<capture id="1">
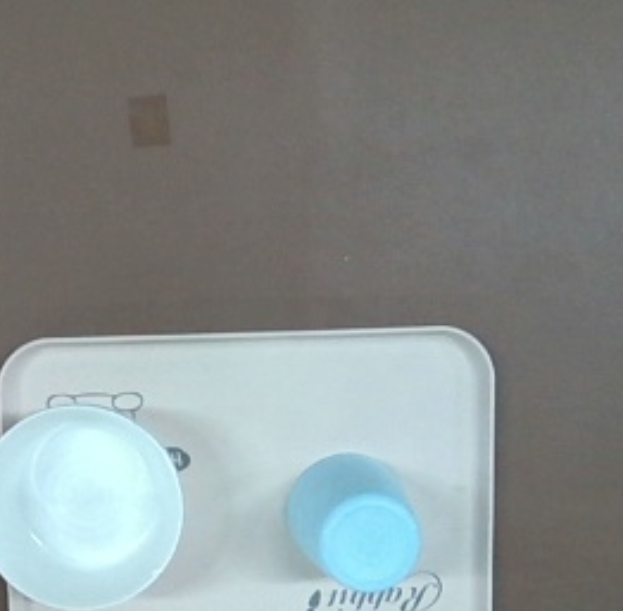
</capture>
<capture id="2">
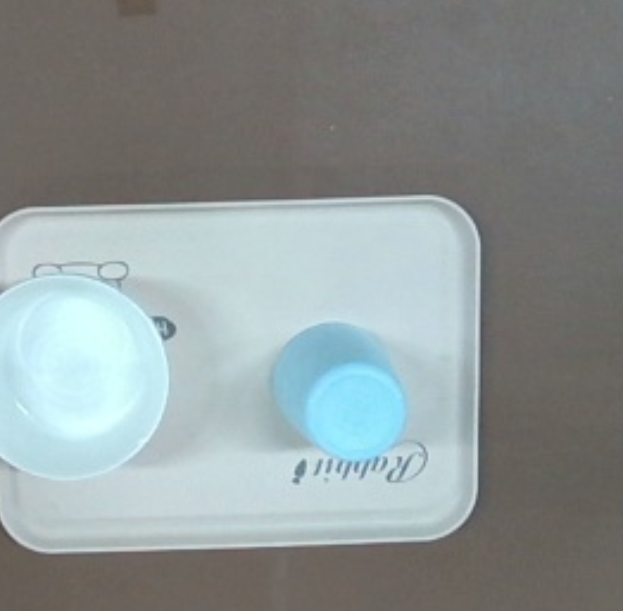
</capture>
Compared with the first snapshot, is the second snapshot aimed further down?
yes
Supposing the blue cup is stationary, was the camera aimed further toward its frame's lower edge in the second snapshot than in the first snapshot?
yes
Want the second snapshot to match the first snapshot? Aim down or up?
up
